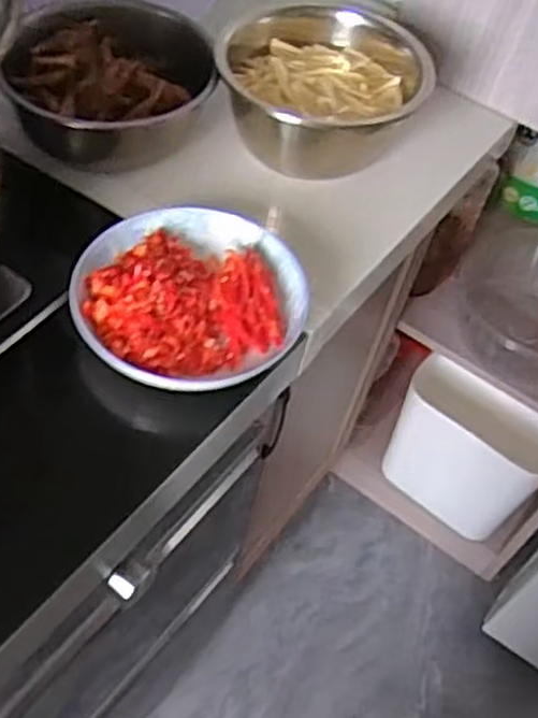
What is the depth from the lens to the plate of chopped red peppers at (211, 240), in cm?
62.2
